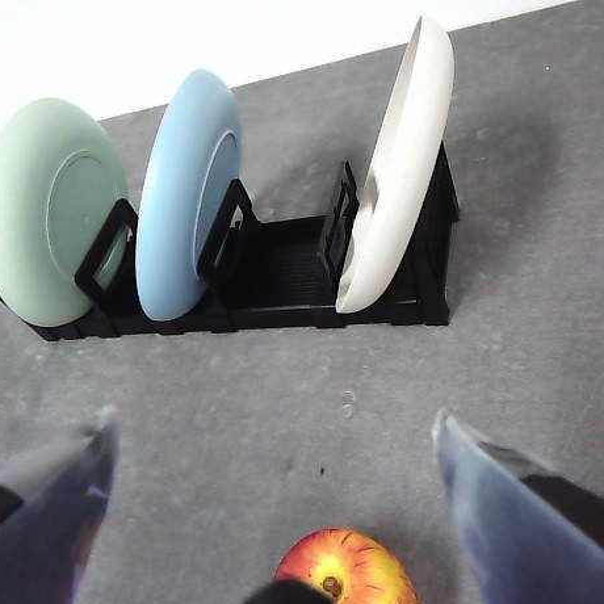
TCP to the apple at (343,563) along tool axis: 11.1 centimeters
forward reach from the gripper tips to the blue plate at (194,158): 29.3 centimeters
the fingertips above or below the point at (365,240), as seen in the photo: Below
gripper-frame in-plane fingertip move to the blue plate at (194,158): Left 5.6 centimeters and up 2.6 centimeters
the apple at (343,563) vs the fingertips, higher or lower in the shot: Lower
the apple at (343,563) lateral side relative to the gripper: Right
